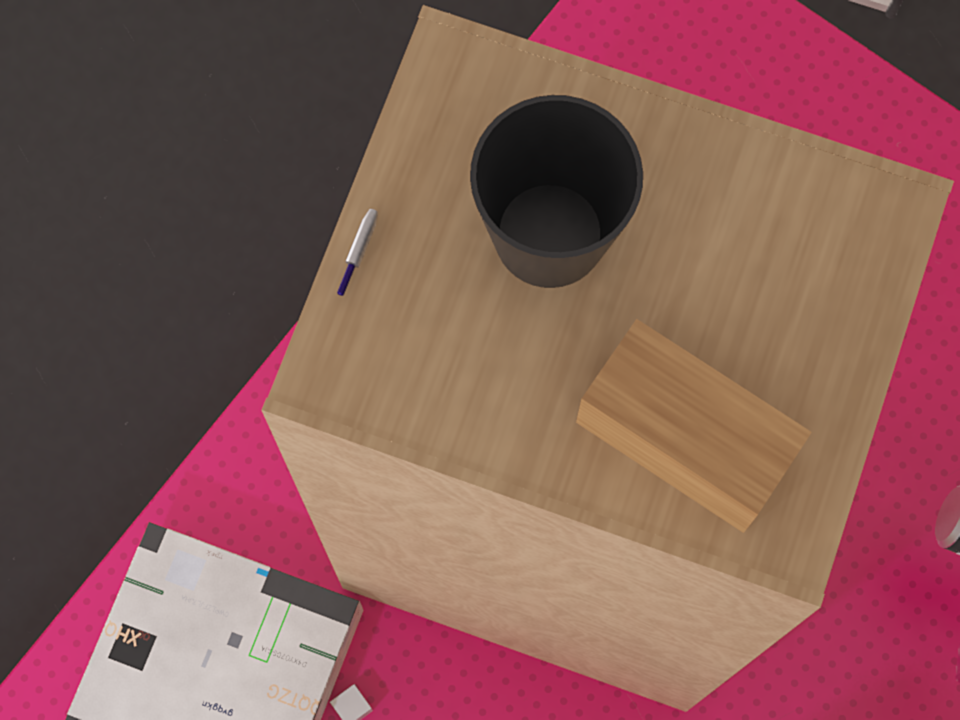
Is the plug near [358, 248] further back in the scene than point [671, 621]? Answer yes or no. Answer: No
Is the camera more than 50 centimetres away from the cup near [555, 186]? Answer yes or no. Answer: Yes
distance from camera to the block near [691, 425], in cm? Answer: I'd say 95 centimetres.
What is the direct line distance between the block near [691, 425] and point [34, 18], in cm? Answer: About 175 centimetres apart.
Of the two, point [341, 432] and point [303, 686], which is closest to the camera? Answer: That's point [341, 432].
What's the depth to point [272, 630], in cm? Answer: Somewhere near 156 centimetres.
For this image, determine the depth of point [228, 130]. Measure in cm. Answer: 245 centimetres or so.
